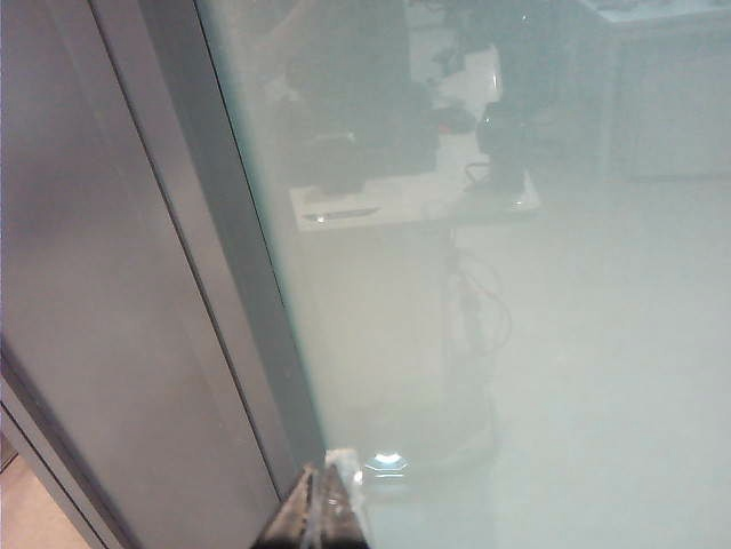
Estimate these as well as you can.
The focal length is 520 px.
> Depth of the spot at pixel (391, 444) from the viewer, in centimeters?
53.1 cm
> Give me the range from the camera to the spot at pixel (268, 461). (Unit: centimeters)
48.4 cm
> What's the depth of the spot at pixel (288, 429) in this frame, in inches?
18.3 in
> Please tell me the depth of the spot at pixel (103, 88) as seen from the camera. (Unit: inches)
11.9 in
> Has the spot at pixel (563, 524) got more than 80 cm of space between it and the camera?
no
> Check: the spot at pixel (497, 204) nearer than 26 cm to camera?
no
